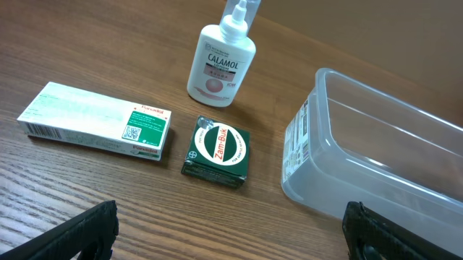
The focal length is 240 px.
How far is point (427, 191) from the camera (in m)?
0.189
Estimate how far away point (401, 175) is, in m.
0.351
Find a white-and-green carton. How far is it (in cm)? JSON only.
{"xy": [71, 115], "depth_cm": 20.8}
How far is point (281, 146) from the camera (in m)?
0.307
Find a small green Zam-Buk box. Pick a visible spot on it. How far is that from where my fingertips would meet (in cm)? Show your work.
Where the fingertips would meet: pixel (229, 213), depth ≈ 9.5 cm
Small green Zam-Buk box: pixel (218, 154), depth ≈ 23.3 cm
Forward = object depth − fingertip depth = 23.3 − 9.5 = 13.8 cm
Right of the fingertips ≈ -1.3 cm
Down from the fingertips ≈ -0.9 cm
Distance = √(forward² + right² + down²) = √(13.8² + (-1.3)² + (-0.9)²) = 13.9 cm
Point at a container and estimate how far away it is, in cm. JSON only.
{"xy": [373, 152], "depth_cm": 33.3}
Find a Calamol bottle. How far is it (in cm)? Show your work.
Position in the image: (226, 49)
Edges: (197, 44), (252, 59)
Size in the image = √((252 − 197)² + (59 − 44)²) = 57 px
Actual size ≈ 6.1 cm
Depth = focal length × actual size ÷ size in the image = 240 × 6.1 ÷ 57 = 25.7 cm
